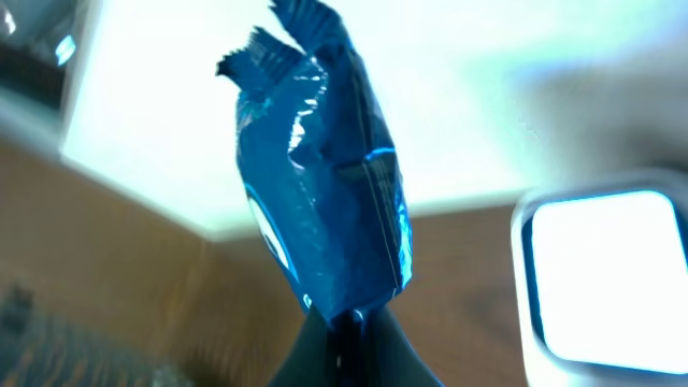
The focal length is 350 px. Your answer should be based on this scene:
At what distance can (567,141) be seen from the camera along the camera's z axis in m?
0.228

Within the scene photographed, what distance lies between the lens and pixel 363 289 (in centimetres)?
7.0

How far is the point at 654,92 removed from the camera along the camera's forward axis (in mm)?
181

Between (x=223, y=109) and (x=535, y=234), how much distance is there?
30.5cm

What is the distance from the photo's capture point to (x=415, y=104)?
9.60 inches

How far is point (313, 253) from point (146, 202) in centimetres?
79.9

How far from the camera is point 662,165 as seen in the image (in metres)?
0.218

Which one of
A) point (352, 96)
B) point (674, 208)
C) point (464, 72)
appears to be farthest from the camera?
point (464, 72)

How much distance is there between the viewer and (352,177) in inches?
2.61

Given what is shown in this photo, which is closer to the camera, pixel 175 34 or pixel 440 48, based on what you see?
pixel 440 48

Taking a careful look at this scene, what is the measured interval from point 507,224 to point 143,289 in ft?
2.355

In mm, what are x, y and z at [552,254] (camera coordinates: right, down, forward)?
(116, 34, 190)

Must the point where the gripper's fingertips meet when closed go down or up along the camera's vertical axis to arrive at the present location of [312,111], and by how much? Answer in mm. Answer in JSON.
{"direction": "up", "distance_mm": 50}

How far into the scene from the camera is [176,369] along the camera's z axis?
603 millimetres

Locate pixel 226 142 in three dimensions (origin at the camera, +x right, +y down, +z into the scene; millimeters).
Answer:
(-141, -61, 428)

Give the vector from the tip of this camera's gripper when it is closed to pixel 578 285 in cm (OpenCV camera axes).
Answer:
(12.3, 1.3, 8.3)

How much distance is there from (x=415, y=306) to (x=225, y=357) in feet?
1.124

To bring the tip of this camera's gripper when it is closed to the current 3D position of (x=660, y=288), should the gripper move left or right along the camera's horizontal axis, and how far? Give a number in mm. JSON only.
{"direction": "right", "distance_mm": 143}

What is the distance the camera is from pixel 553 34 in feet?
0.562

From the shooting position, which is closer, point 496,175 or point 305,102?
point 305,102

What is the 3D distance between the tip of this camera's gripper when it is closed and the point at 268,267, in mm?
513

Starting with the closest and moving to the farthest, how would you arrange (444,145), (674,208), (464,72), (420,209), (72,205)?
(674,208) → (464,72) → (444,145) → (420,209) → (72,205)

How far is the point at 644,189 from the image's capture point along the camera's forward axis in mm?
178

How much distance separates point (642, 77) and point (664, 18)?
1.29 inches

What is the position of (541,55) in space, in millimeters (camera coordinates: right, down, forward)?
(106, -72, 182)

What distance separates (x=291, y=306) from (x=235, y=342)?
4.98 inches

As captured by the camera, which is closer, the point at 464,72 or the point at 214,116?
the point at 464,72
